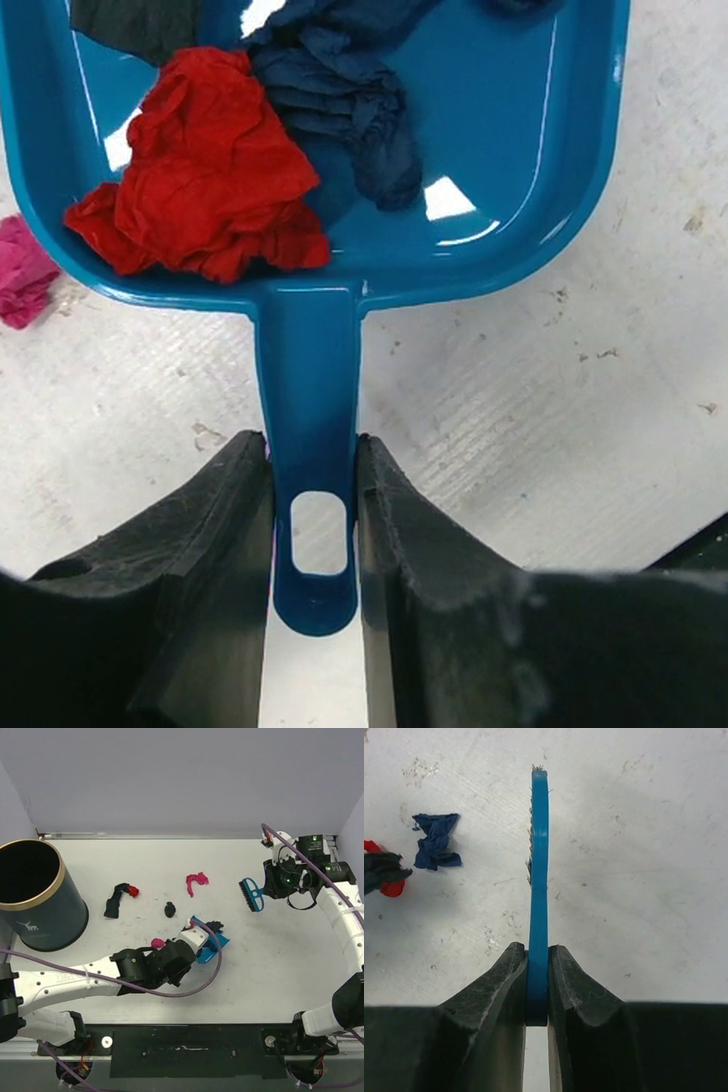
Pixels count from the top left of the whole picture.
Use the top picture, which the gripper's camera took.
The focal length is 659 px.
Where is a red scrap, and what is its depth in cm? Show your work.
Pixel: (203, 167)
Opposite edges: (168, 62), (204, 277)
Size in the image = √((204 - 168)² + (277 - 62)²) = 218 px
Physical size ≈ 4.2 cm
Depth = focal length · physical size / size in the image = 659 · 4.2 / 218 = 12.7 cm
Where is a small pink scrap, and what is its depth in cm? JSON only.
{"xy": [11, 270], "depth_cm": 24.2}
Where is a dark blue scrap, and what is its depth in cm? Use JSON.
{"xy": [340, 82], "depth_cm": 13.1}
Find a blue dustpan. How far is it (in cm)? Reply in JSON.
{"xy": [311, 324], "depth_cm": 13.0}
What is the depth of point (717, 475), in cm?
25.2
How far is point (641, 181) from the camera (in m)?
0.245
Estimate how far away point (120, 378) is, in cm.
26.8
